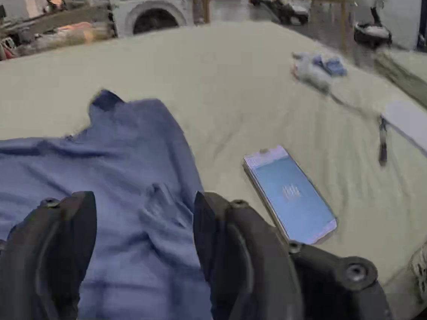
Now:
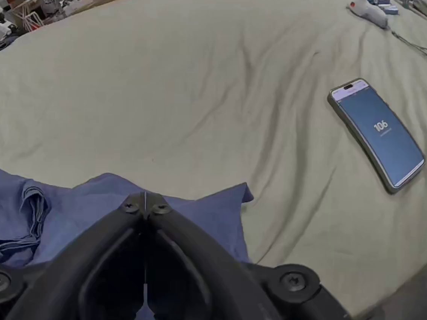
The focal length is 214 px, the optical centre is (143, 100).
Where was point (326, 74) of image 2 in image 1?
[249, 137]
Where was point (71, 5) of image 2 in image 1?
[44, 38]
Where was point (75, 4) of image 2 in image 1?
[49, 38]
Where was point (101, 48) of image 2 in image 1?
[60, 93]
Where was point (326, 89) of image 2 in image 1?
[243, 153]
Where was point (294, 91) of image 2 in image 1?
[214, 151]
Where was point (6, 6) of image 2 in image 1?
out of view
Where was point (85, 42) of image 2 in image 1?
[48, 84]
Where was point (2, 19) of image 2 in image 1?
out of view
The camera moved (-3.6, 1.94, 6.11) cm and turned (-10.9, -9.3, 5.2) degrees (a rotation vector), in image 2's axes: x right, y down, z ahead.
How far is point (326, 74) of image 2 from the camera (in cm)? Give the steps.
Same point in image 1: (249, 137)
Lens distortion: too large to triangulate
Depth by eye ≈ 23.4 cm
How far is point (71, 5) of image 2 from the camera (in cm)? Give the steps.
Same point in image 1: (44, 38)
Lens distortion: too large to triangulate
Depth by eye ≈ 205.7 cm
